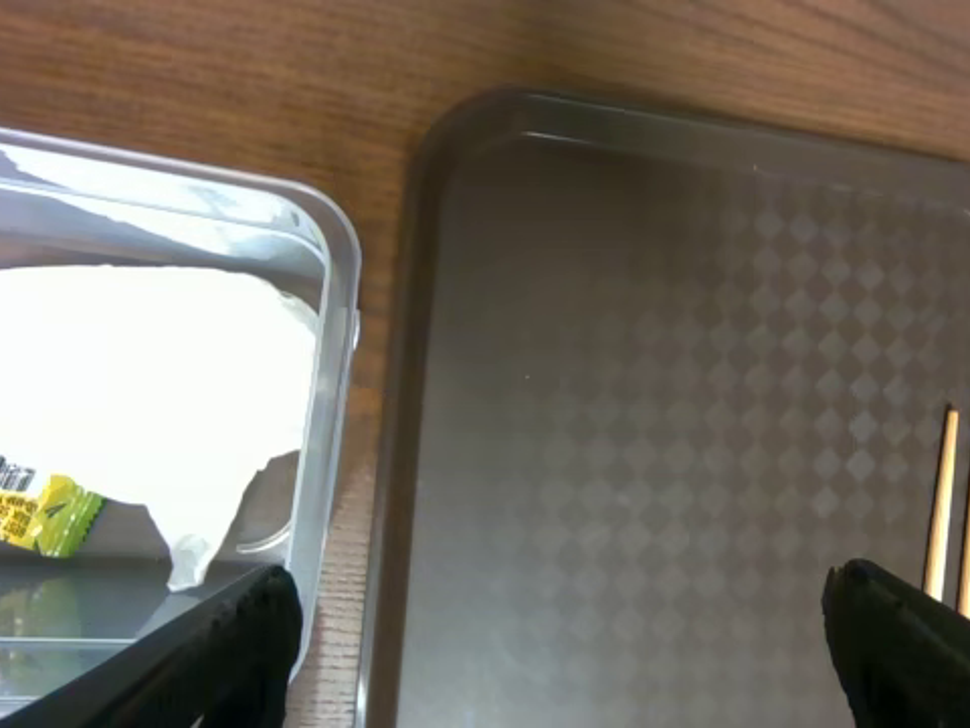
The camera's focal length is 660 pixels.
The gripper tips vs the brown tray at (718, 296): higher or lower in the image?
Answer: lower
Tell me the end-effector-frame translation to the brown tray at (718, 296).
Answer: 67 millimetres right / 27 millimetres down / 201 millimetres forward
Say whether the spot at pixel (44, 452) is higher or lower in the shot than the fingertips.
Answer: higher
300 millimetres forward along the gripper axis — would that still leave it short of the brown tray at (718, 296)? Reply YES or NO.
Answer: NO
